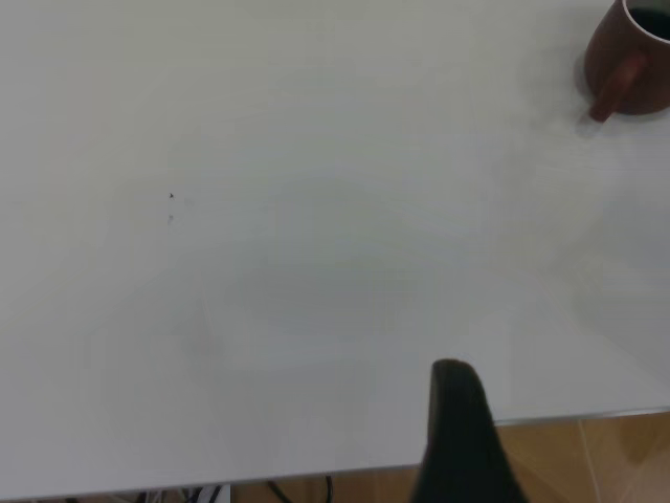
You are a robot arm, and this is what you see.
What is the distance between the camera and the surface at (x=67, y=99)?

Approx. 58.6cm

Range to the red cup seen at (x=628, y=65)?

Approx. 50.9cm

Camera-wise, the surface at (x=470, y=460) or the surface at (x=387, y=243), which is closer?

The surface at (x=470, y=460)

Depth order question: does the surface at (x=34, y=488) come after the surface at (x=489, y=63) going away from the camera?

No

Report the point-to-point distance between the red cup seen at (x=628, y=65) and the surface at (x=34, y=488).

Approx. 54.1cm

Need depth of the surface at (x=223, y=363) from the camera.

Approx. 48.3cm

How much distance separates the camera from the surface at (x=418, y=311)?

Approx. 50.0cm

